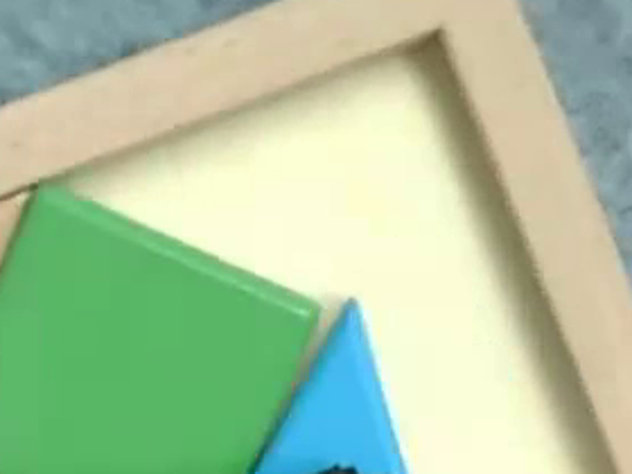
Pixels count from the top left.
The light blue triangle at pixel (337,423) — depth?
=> 12.0 centimeters.
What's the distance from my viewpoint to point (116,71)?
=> 12.0 centimeters.
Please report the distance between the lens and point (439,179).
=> 12.5 centimeters.
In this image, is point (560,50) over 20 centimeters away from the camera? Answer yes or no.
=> No.
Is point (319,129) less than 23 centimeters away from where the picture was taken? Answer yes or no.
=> Yes.
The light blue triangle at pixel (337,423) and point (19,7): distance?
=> 6.3 centimeters.
